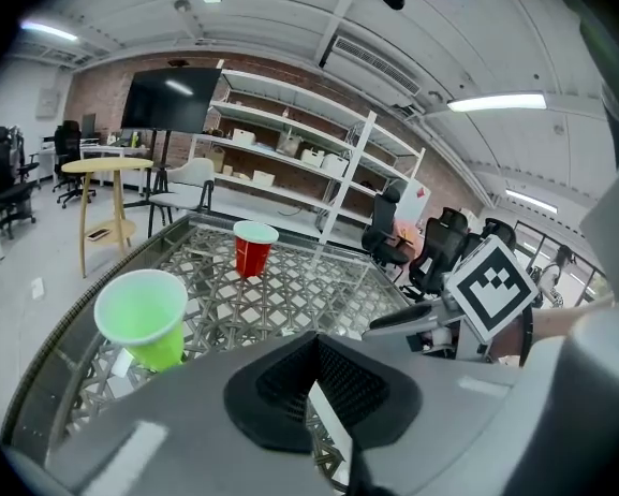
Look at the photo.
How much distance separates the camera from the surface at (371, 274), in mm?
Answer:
492
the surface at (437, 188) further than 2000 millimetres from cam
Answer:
yes
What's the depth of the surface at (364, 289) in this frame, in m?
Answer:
0.400
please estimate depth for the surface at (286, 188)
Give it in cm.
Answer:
257.6
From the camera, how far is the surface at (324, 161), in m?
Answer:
2.042
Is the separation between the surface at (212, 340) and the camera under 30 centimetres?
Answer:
yes
